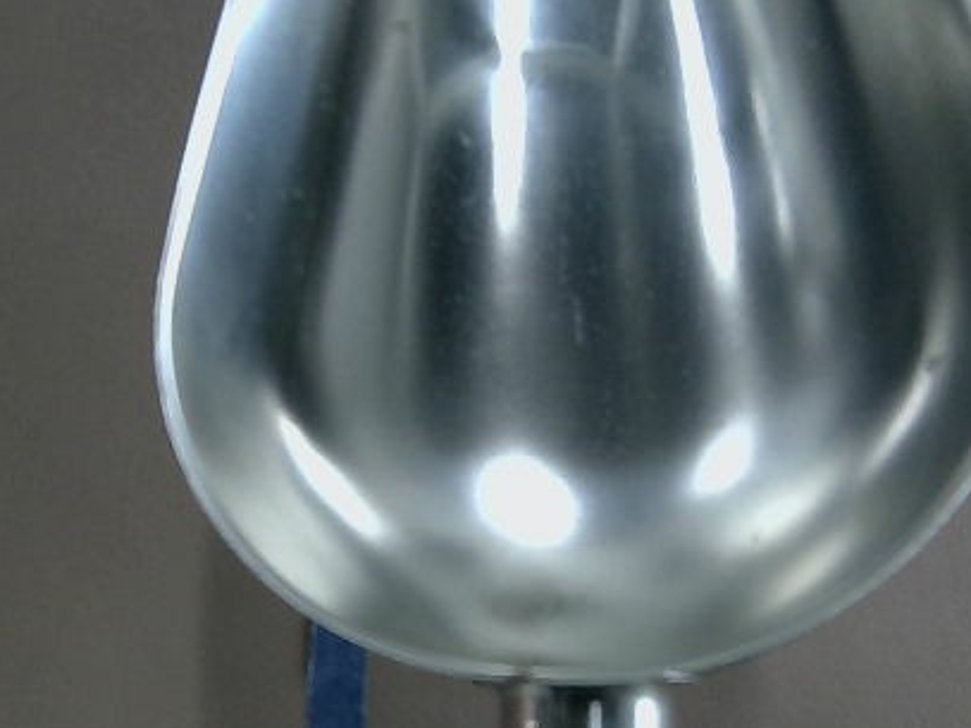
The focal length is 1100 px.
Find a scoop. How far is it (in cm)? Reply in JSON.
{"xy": [592, 294], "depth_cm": 14.0}
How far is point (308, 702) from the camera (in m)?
0.19
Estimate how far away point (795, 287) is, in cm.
14.0
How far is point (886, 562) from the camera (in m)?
0.13
